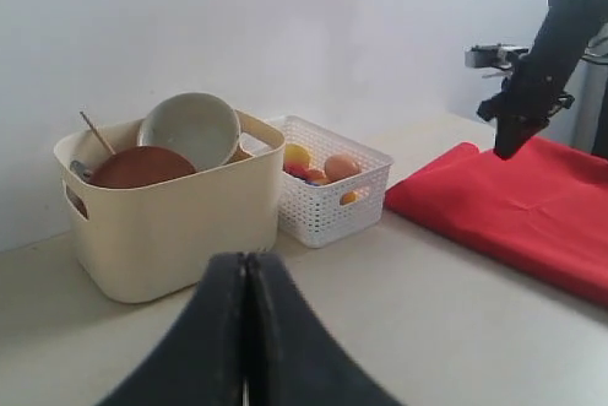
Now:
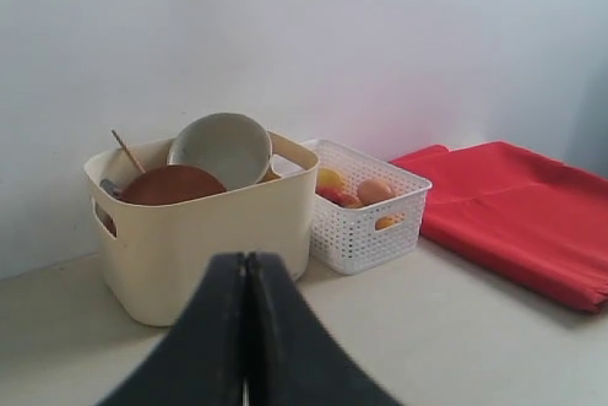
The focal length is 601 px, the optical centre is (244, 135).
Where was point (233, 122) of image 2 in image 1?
[201, 101]
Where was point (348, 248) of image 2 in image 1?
[315, 223]
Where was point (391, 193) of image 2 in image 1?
[356, 168]
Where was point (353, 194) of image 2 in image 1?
[320, 168]
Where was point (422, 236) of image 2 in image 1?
[386, 208]
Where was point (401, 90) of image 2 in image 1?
[367, 65]
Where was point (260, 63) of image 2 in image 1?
[228, 41]
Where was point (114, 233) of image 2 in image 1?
[85, 215]
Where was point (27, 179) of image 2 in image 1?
out of view
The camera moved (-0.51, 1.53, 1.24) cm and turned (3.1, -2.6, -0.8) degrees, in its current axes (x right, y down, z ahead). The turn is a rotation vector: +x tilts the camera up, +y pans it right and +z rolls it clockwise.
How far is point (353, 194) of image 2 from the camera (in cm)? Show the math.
In image 1: (320, 168)
Lens distortion: small
Without the rotation = (320, 168) rotated by (-3.1, 2.6, 0.8) degrees = (348, 202)
Shift in y = 202 - 194 = 8 px, too small to triangulate
Estimated depth ≈ 83.7 cm
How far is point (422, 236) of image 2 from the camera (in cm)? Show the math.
In image 1: (386, 208)
Lens distortion: small
Without the rotation = (386, 208) rotated by (-3.1, 2.6, 0.8) degrees = (415, 245)
Shift in y = 245 - 236 = 9 px, too small to triangulate
Estimated depth ≈ 79.5 cm
